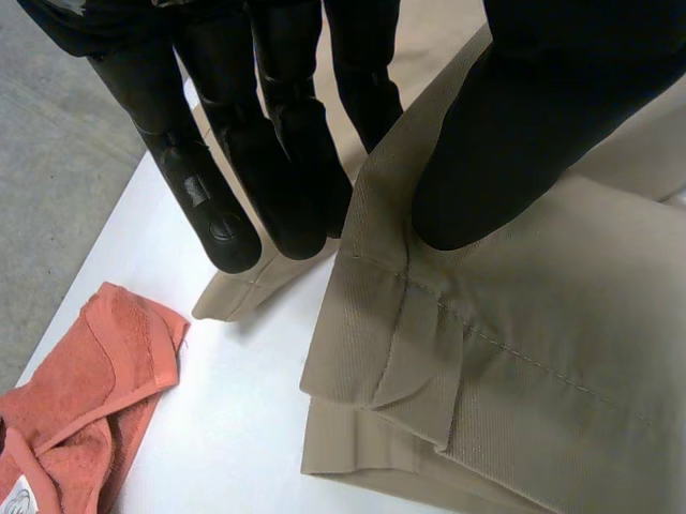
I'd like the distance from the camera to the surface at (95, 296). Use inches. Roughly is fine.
~17 in
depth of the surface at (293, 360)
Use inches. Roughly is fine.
~10 in
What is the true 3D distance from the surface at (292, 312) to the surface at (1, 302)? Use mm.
~517 mm
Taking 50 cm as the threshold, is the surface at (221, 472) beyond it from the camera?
no
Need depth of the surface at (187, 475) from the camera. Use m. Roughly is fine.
~0.27 m
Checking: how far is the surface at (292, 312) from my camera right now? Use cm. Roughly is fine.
~27 cm
